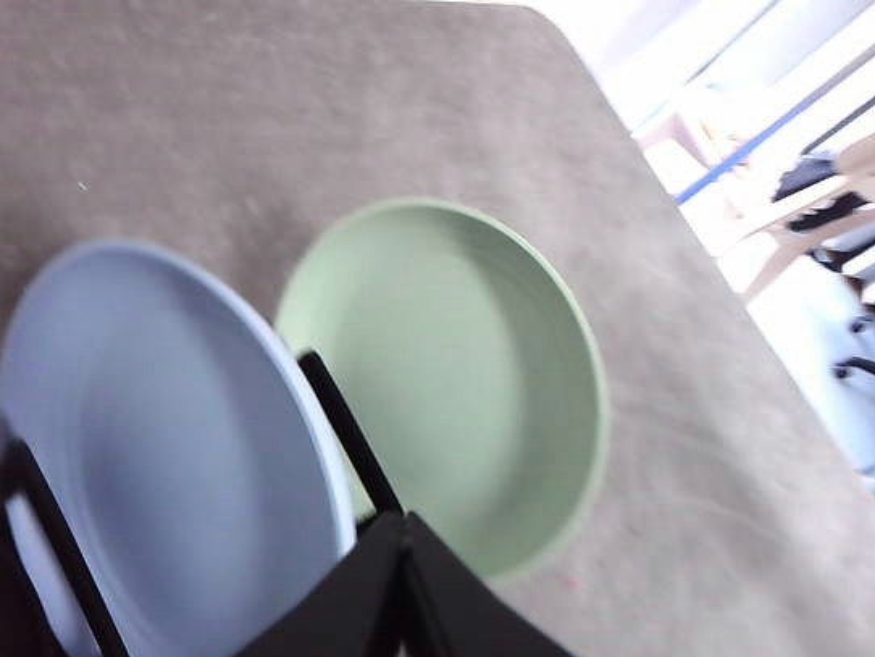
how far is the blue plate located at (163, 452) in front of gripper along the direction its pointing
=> Approx. 167 mm.
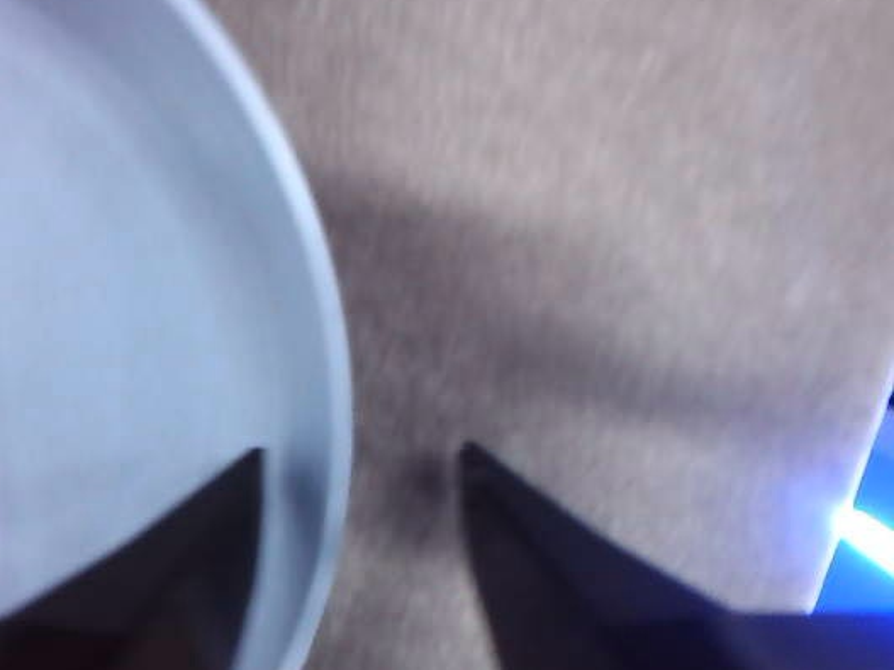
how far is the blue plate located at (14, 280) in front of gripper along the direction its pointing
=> Approx. 37 mm.
